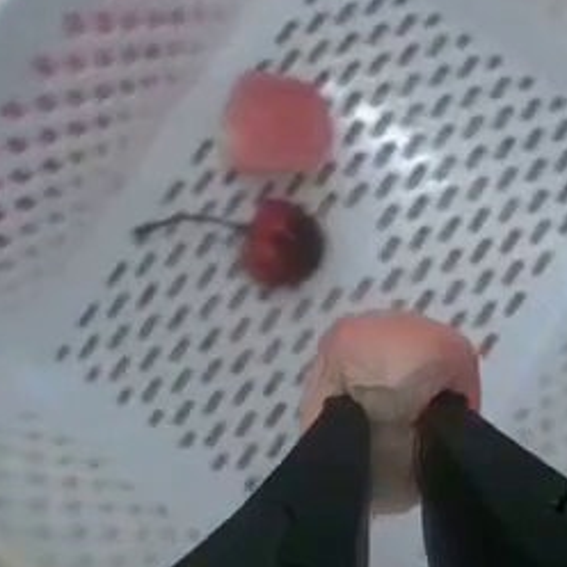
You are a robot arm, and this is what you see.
<question>Do you know how wide the pink fruit at 280,122 is? Roughly is fine.</question>
<answer>1 inch</answer>
<question>Checking: how far is the pink fruit at 280,122 from my camera right now? Roughly is fine.</question>
<answer>8 inches</answer>
